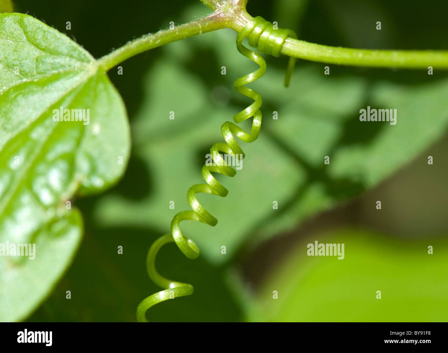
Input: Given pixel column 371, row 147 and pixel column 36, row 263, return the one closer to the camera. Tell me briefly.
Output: That would be pixel column 36, row 263.
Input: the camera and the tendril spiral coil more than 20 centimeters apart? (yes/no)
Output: No.
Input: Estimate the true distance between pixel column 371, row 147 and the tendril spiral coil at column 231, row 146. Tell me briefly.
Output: Approximately 3.7 centimeters.
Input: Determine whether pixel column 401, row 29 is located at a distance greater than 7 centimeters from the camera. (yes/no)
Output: Yes.
